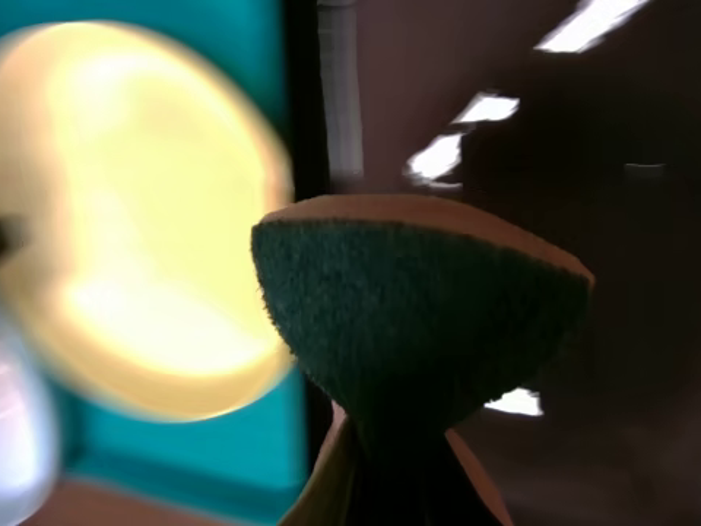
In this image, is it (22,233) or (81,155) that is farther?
(22,233)

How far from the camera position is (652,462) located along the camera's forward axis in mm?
190

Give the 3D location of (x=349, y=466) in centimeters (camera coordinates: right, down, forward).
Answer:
(0.0, 3.0, 7.0)

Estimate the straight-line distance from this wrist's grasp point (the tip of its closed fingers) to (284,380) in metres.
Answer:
0.16

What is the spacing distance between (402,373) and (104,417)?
0.978 feet

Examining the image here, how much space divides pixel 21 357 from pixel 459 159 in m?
0.28

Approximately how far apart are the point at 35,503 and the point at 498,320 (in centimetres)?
35.4

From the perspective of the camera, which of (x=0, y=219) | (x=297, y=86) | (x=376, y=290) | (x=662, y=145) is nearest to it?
(x=376, y=290)

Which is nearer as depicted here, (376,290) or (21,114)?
(376,290)

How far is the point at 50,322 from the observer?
10.54 inches

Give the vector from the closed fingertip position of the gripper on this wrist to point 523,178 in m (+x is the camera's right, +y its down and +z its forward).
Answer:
(0.057, -0.066, 0.078)

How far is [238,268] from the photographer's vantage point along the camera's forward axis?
228 mm

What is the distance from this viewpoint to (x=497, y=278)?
6.5cm

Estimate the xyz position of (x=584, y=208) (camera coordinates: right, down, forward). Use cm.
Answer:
(8.6, -2.0, 16.8)

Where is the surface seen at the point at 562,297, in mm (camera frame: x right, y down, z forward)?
(31, 5, 67)

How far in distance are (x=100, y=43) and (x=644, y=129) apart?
0.719ft

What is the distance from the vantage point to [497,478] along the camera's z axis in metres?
0.22

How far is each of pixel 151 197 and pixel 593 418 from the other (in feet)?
0.73

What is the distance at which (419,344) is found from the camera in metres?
0.07

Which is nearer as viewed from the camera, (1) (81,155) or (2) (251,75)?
(2) (251,75)

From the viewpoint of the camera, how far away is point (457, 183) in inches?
7.16

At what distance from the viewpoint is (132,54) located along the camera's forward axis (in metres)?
0.21

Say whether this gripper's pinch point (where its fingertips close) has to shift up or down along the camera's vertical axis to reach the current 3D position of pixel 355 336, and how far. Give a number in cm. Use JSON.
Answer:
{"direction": "up", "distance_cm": 2.4}

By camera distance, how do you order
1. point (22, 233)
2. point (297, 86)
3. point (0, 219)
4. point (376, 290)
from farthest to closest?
point (22, 233), point (0, 219), point (297, 86), point (376, 290)

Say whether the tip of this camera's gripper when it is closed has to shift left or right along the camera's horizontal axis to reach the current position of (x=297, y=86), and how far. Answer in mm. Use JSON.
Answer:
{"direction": "left", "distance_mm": 28}

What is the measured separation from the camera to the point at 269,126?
0.20m

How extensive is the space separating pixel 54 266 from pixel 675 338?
0.30 metres
